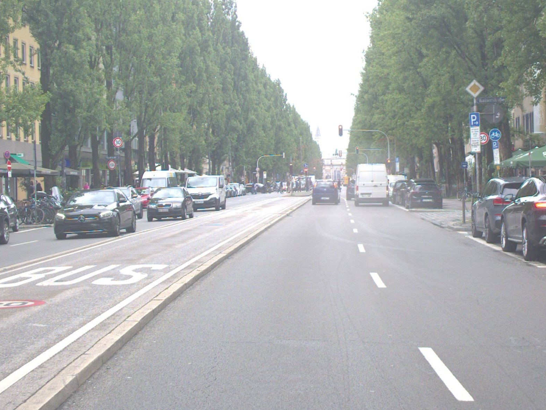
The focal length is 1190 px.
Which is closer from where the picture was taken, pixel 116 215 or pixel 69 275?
pixel 69 275

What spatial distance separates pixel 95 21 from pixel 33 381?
2526 inches

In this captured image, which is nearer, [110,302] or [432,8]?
[110,302]

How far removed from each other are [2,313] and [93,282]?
3.66 meters

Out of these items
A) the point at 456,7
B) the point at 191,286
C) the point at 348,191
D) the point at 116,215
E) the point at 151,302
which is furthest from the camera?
the point at 348,191

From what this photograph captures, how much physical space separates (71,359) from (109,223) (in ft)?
84.2

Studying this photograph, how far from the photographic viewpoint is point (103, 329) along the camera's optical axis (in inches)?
452

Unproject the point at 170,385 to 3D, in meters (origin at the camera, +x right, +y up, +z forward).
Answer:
(-0.78, -1.36, 9.04)

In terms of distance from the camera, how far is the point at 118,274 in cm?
1833

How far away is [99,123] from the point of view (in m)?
78.1

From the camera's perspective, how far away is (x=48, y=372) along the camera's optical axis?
903 centimetres

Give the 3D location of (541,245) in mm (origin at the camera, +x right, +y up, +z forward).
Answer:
(4980, -736, 22124)

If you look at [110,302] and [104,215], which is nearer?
[110,302]

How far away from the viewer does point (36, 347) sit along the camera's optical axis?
10405 mm

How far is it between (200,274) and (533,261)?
7451mm

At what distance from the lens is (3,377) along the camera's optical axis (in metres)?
8.84

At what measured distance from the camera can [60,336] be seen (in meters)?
11.1

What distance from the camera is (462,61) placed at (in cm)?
7023

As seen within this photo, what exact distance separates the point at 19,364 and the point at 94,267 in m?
10.7

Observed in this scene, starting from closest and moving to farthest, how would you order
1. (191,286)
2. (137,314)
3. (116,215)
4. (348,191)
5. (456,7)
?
(137,314)
(191,286)
(116,215)
(456,7)
(348,191)

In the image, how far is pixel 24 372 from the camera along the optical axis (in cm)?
897

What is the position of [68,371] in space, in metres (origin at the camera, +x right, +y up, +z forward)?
(-1.55, -1.26, 9.09)

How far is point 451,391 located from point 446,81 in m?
70.3
